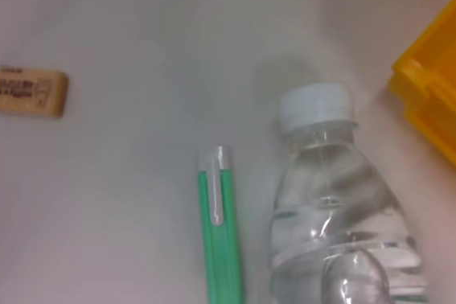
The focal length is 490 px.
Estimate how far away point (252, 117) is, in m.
0.24
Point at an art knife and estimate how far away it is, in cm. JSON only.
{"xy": [221, 232], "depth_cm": 21.8}
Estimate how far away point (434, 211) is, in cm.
22.6
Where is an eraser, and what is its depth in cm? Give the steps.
Location: (30, 92)
Edge pixels: (27, 115), (31, 68)
Apparent size = sqrt((31 - 27)^2 + (115 - 68)^2) = 47 px
Actual size: about 2.3 cm
Depth = focal length * actual size / apparent size = 490 * 2.3 / 47 = 24.0 cm
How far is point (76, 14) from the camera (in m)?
0.26
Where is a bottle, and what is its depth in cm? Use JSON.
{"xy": [341, 216], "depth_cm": 20.0}
